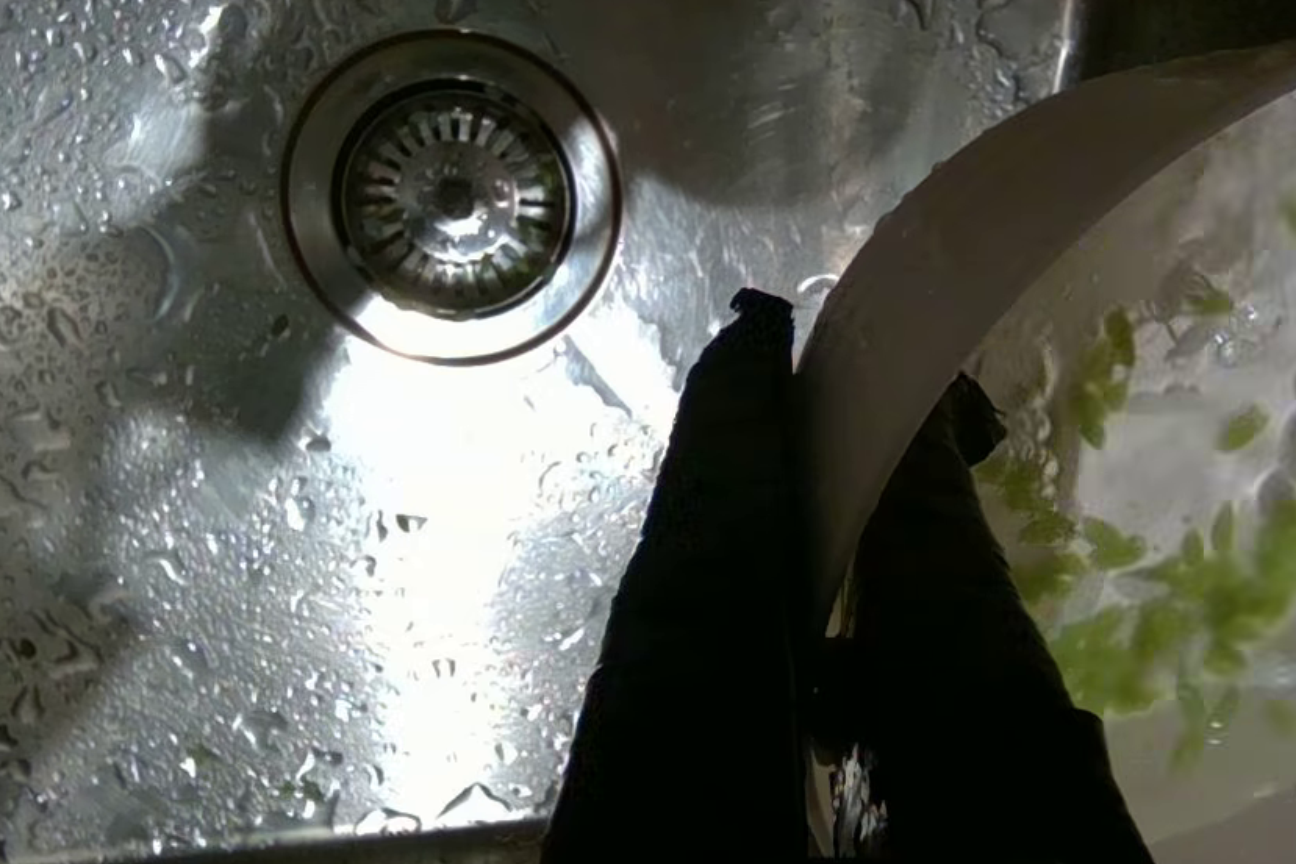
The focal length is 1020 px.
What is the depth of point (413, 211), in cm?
38.0
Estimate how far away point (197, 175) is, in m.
0.357
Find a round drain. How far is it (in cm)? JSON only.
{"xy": [449, 196], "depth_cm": 38.1}
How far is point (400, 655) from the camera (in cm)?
42.9
